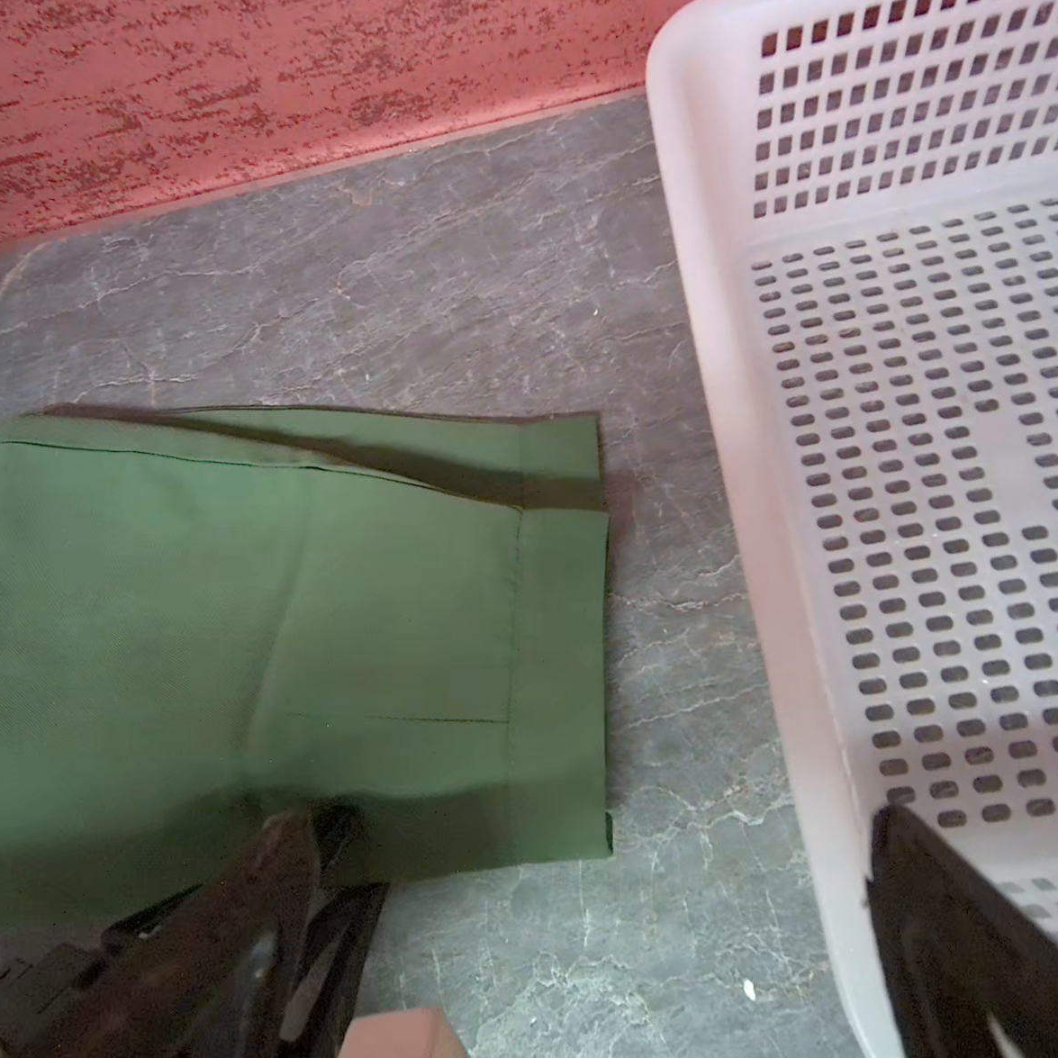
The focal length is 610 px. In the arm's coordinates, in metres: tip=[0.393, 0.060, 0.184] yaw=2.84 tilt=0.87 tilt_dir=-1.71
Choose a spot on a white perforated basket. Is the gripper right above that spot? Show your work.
White perforated basket: pixel (732, 444)
Where the gripper would land: (655, 795)
Error right in the image ~ 0.035 m
Error up in the image ~ 0.095 m
Image right, in the arm's axes = (cos(yaw), sin(yaw)) = (cos(2.84), sin(2.84)) = (-0.955, 0.297)
Image up, in the arm's axes = (-sin(yaw), cos(yaw)) = (-0.297, -0.955)
Move = error right * image right + error up * image up = 0.035 * (-0.955, 0.297) + 0.095 * (-0.297, -0.955) = (-0.062, -0.080) m
New position = tip + move = (0.393, 0.060) + (-0.062, -0.080) = (0.331, -0.020) m
Distance to move = sqrt((-0.062)**2 + (-0.080)**2) = 0.101 m
Lined up (within 0.02 m)? 0.101 >= 0.02, so no
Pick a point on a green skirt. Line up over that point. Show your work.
Green skirt: pixel (217, 613)
Where the gripper would land: (655, 795)
Error right in the image ~ -0.205 m
Error up in the image ~ 0.076 m
Image right, in the arm's axes = (cos(yaw), sin(yaw)) = (cos(2.84), sin(2.84)) = (-0.955, 0.297)
Image up, in the arm's axes = (-sin(yaw), cos(yaw)) = (-0.297, -0.955)
Move = error right * image right + error up * image up = -0.205 * (-0.955, 0.297) + 0.076 * (-0.297, -0.955) = (0.173, -0.133) m
New position = tip + move = (0.393, 0.060) + (0.173, -0.133) = (0.566, -0.073) m
Distance to move = sqrt(0.173**2 + (-0.133)**2) = 0.218 m
Lined up to begin with (within 0.02 m)? 0.218 >= 0.02, so no
